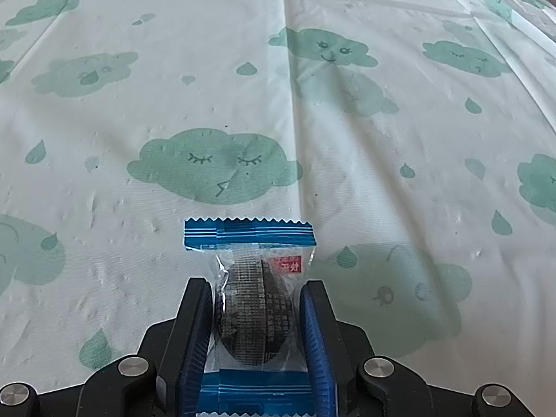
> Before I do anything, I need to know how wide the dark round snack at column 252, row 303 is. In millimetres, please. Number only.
24
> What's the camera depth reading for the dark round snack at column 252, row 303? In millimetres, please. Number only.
111
